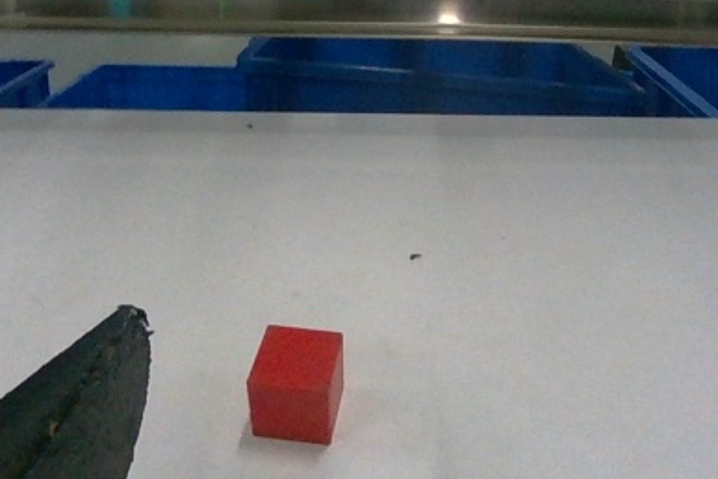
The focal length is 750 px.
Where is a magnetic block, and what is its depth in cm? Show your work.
Pixel: (297, 383)
Opposite edges: (288, 441), (302, 327)
Span in the image = √((302 − 288)² + (441 − 327)²) = 115 px
Actual span ≈ 4.9 cm
Distance = focal length × actual span / span in the image = 750 × 4.9 / 115 = 32.0 cm
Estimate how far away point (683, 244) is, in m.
0.462
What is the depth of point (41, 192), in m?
0.494
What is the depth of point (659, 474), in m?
0.316
